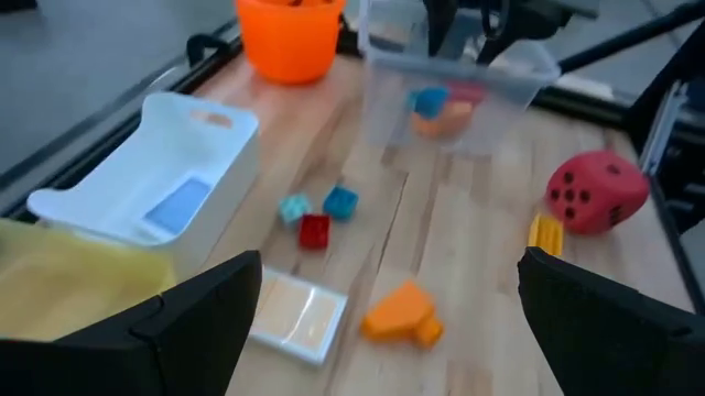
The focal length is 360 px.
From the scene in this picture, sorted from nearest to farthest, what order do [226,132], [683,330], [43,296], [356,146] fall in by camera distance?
[683,330] < [43,296] < [226,132] < [356,146]

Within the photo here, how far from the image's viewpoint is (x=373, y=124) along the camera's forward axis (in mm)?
512

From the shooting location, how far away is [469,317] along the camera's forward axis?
14.54 inches

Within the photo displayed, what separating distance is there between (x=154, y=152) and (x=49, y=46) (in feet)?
8.053

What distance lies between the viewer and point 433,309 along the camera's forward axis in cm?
34.0

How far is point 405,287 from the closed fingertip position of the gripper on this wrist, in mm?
249

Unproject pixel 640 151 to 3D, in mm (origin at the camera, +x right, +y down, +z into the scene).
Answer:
(500, -89, 619)

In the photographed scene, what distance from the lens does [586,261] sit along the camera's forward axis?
440 millimetres

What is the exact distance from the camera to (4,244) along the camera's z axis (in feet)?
1.043

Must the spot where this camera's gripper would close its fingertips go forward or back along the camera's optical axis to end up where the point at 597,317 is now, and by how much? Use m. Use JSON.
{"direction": "back", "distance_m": 0.036}

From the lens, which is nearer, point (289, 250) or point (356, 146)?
point (289, 250)

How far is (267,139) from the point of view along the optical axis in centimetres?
51.1

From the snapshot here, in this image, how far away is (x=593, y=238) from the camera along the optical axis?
466mm

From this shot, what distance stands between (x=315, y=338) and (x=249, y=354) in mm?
61

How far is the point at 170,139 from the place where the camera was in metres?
0.444

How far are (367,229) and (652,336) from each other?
0.367 metres

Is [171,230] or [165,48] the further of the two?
[165,48]

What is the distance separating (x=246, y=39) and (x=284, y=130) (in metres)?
0.171

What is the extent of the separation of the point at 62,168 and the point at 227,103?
0.758 ft

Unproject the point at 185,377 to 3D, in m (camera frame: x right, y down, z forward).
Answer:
(-0.033, 0.034, 0.068)

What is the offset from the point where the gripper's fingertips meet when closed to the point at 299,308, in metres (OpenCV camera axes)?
(-0.063, 0.080, 0.223)

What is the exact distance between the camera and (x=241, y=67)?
0.623 meters

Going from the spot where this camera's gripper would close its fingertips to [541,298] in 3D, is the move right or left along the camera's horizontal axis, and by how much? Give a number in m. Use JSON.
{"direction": "right", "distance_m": 0.038}

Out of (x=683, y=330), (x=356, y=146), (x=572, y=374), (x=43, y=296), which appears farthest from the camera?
(x=356, y=146)

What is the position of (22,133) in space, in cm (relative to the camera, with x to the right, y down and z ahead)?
(-153.2, -31.5, 162.6)

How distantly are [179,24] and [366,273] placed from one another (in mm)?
2798

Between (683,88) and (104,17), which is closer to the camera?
(683,88)
